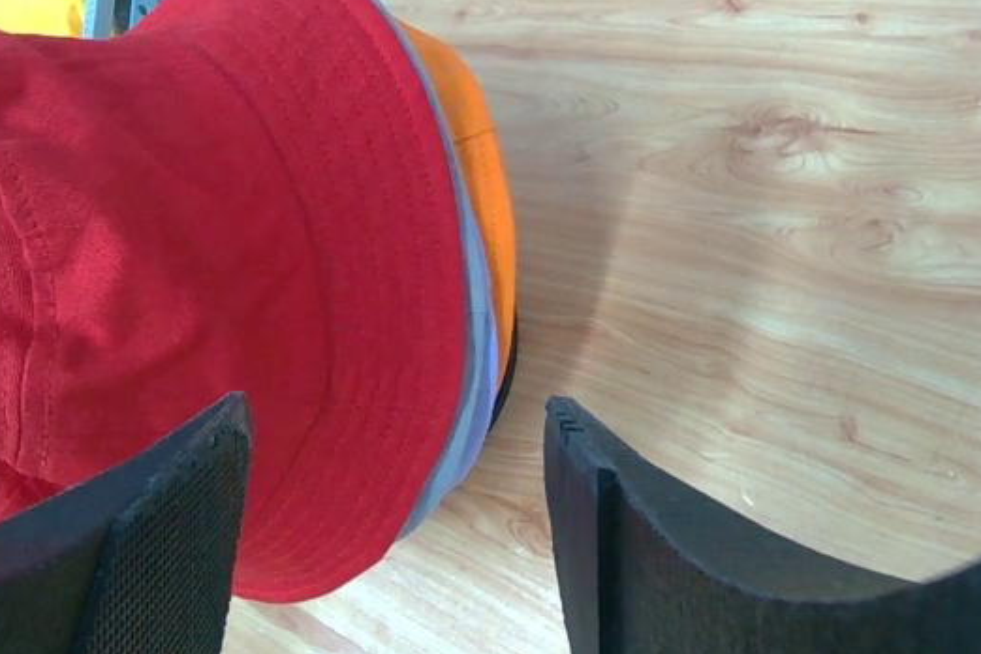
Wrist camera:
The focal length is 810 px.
When the red hat near 83,232 is pulled away from the orange hat near 459,91, which side of the red hat near 83,232 goes first, left or right?
=> left
When the orange hat near 459,91 is pulled away from the red hat near 83,232, which side of the orange hat near 459,91 goes last, right or left?
=> left
